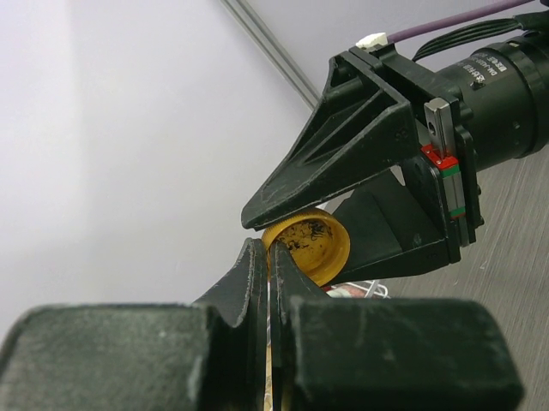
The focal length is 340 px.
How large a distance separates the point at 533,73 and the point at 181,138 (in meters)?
0.633

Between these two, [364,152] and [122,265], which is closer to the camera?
[364,152]

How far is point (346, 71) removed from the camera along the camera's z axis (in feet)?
0.618

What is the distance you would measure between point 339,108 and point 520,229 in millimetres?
448

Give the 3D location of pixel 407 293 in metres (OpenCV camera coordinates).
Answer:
(0.213, 0.138, 0.540)

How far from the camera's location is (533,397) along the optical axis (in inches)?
14.05

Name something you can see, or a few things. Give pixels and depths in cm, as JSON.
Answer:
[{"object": "cap", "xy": [313, 244], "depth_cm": 16.5}]

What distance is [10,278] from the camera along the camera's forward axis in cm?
55.2

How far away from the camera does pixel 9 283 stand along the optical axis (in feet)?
1.806

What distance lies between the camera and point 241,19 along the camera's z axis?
28.91 inches

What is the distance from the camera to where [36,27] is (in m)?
0.558

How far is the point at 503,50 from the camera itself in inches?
6.17

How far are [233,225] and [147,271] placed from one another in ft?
0.674

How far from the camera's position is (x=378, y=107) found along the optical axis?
14.0cm

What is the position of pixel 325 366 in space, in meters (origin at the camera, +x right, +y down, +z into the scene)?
(0.005, 0.016, 0.034)

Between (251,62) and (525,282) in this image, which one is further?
(251,62)

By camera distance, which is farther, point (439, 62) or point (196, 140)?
point (196, 140)

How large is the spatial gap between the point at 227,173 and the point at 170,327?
727 millimetres
